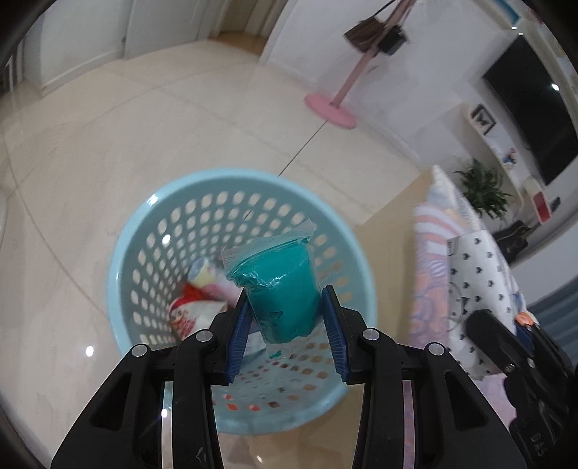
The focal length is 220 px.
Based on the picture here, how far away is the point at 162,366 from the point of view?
0.204 feet

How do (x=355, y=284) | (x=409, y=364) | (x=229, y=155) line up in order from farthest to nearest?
(x=229, y=155) > (x=355, y=284) > (x=409, y=364)

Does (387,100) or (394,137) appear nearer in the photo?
(387,100)

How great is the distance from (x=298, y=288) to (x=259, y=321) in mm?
27

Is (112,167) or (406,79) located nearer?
(112,167)

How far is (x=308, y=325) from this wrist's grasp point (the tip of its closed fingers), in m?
0.03

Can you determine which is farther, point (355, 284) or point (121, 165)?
point (121, 165)

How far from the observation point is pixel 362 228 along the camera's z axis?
0.62 m

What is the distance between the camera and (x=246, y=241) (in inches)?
13.62

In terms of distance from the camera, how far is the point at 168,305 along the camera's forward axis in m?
0.30

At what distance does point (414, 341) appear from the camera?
0.17m

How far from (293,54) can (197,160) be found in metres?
1.26

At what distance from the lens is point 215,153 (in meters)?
0.70

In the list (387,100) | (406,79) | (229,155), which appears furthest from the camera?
(387,100)

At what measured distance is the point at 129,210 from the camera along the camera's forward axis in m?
0.48

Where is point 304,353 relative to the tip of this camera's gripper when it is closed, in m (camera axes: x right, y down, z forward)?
(0.021, 0.120, 0.141)

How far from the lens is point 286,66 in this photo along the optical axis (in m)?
1.30

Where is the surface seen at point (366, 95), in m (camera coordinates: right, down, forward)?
(0.542, -1.003, 1.254)

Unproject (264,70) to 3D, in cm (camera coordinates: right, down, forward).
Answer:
(-17.2, -120.5, 126.3)

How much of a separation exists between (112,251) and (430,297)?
0.63m

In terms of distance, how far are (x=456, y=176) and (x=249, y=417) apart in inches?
75.41

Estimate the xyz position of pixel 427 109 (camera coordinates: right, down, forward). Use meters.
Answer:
(0.956, -0.890, 1.119)

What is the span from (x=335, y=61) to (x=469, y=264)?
5.402ft

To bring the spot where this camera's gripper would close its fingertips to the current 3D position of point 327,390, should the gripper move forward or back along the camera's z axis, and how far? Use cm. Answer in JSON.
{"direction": "forward", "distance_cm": 4.0}

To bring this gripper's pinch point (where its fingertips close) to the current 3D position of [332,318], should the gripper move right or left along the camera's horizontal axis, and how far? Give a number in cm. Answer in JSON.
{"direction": "right", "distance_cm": 1.9}

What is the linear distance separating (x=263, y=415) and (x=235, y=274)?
0.14 metres

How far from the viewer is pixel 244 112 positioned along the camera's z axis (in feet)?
2.91
